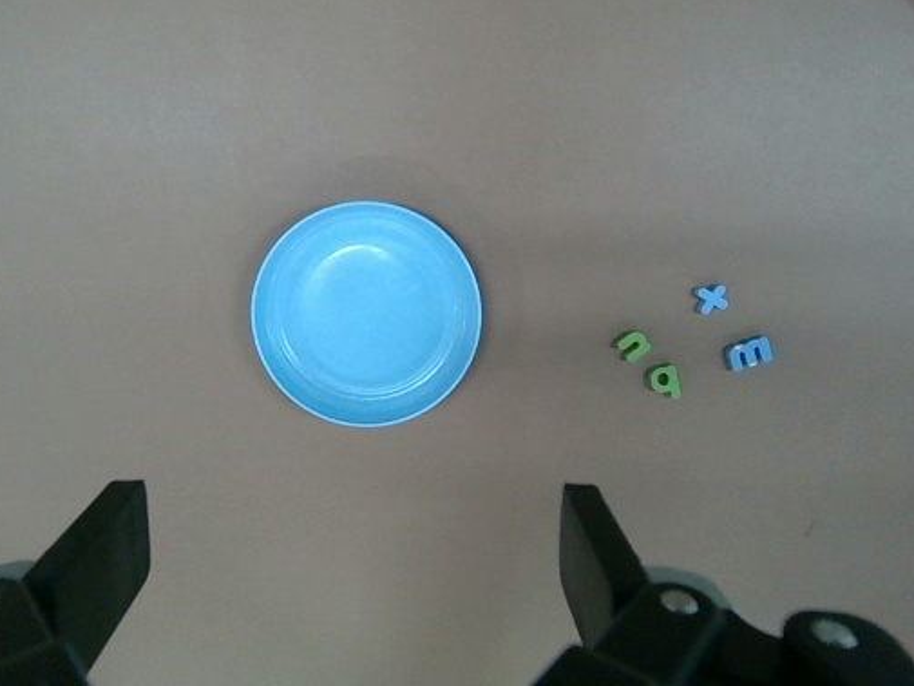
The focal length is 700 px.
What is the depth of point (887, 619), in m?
0.665
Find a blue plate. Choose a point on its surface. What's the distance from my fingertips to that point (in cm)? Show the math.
Where the fingertips would meet: pixel (354, 524), depth ≈ 16.4 cm
Blue plate: pixel (366, 297), depth ≈ 62.5 cm
Ahead = object depth - fingertip depth = 62.5 - 16.4 = 46.1 cm
Right of the fingertips ≈ -1.8 cm
Down from the fingertips ≈ -2.8 cm
Straight-line distance = √(ahead² + right² + down²) = √(46.1² + (-1.8)² + (-2.8)²) = 46.2 cm
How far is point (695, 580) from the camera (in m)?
0.659
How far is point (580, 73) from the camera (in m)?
0.607
